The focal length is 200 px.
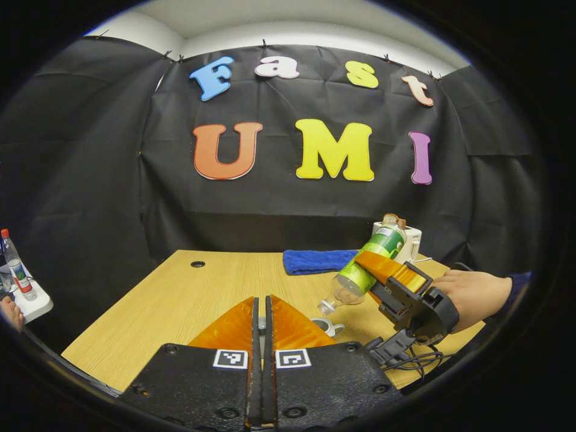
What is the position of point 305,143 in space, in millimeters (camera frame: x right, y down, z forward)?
(78, -338, 736)

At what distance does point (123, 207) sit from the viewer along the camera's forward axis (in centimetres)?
56.9

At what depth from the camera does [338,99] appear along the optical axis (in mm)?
721

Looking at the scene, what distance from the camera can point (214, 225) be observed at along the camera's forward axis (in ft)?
2.407

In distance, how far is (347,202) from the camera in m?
0.757

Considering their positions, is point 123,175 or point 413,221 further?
point 413,221

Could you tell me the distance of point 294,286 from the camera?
19.68 inches

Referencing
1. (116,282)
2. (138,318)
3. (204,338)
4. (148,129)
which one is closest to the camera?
(204,338)

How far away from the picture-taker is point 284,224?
746 mm

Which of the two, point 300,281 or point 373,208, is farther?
point 373,208

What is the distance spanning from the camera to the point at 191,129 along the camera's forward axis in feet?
2.331

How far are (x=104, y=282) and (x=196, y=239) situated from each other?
475 mm

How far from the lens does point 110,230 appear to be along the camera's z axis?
1.657ft

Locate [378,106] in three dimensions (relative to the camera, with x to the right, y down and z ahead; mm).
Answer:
(476, -608, 727)

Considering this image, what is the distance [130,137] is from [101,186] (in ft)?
0.962

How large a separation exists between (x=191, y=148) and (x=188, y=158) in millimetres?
54

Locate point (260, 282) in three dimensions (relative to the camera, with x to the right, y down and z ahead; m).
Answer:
(-0.075, 0.215, 0.509)

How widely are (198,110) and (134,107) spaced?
0.336 metres

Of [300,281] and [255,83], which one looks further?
[255,83]

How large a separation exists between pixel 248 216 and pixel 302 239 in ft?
0.785

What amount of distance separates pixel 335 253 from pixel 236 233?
1.288ft

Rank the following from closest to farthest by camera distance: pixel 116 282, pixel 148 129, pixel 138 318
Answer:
pixel 138 318 → pixel 116 282 → pixel 148 129

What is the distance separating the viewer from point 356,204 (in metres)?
0.759
